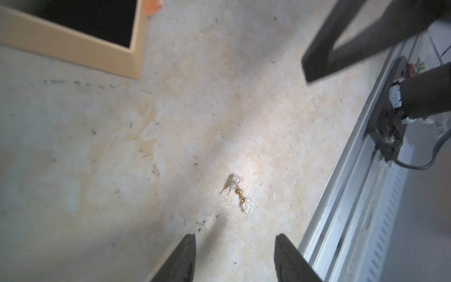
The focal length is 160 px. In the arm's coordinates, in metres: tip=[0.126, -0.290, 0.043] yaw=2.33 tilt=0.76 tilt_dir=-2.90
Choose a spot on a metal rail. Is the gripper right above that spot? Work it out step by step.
Metal rail: pixel (341, 220)
Spot straight below the gripper: (213, 225)
Error right in the picture ≈ 0.162 m
Error up in the picture ≈ -0.012 m, ignoring height (the point only appears above the landing spot because of the viewpoint)
Picture right, in the arm's axes = (cos(yaw), sin(yaw)) = (cos(2.33), sin(2.33)) = (-0.688, 0.725)
Picture up, in the arm's axes = (-sin(yaw), cos(yaw)) = (-0.725, -0.688)
Move = error right × picture right + error up × picture up = 0.162 × (-0.688, 0.725) + (-0.012) × (-0.725, -0.688) = (-0.103, 0.126) m
Goal = tip + move = (0.126, -0.290) + (-0.103, 0.126) = (0.023, -0.164) m
Length of the move = √((-0.103)² + 0.126²) = 0.163 m
Lined up (within 0.02 m)? 0.163 ≥ 0.02, so no
